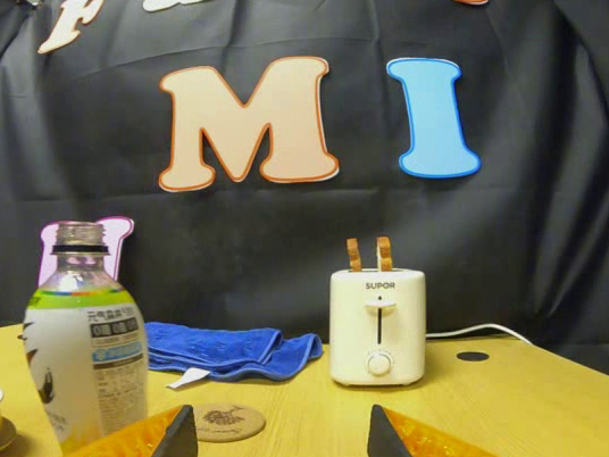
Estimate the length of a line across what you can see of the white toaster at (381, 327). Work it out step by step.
True span ≈ 12.8 cm
Edge pixels: (330, 327), (425, 327)
Apparent span = 425 - 330 = 95 px
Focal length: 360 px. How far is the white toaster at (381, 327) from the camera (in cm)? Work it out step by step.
Distance from the camera = focal length * true span / apparent span = 360 * 12.8 / 95 = 48.5 cm
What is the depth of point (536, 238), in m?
0.708
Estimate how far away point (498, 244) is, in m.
0.718
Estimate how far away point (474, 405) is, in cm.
36.9
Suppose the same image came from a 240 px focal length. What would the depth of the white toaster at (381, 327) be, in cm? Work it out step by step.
Distance from the camera = focal length * true span / apparent span = 240 * 12.8 / 95 = 32.3 cm
